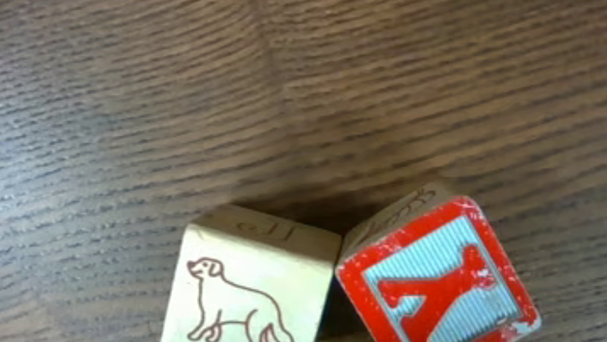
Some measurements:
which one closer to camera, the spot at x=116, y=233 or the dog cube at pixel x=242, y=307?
dog cube at pixel x=242, y=307

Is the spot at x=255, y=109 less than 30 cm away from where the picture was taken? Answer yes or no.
yes

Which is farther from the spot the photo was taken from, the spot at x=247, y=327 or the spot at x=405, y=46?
spot at x=405, y=46

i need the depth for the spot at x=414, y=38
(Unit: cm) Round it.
13

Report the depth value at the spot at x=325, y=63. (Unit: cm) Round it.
13

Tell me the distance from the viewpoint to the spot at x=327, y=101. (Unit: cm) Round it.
13

